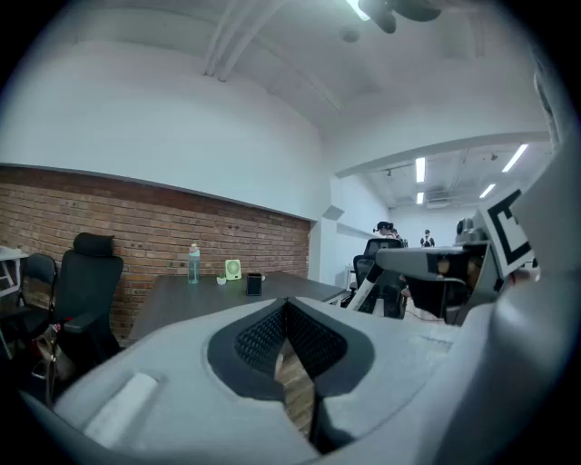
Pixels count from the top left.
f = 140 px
Identify whichever of the pen holder at <254, 284> and the spot at <286, 205> lies farther from the camera.
A) the spot at <286, 205> B) the pen holder at <254, 284>
Answer: A
Identify whichever of the spot at <358, 262> and the spot at <264, 186> lies farther from the camera.
A) the spot at <264, 186> B) the spot at <358, 262>
Answer: A
Identify whichever of the spot at <292, 217> and the spot at <351, 202> lies farther from the camera.
A) the spot at <351, 202> B) the spot at <292, 217>
Answer: A
Identify whichever of the spot at <212, 189> and the spot at <275, 200> lies farther from the camera.
A) the spot at <212, 189> B) the spot at <275, 200>
Answer: B
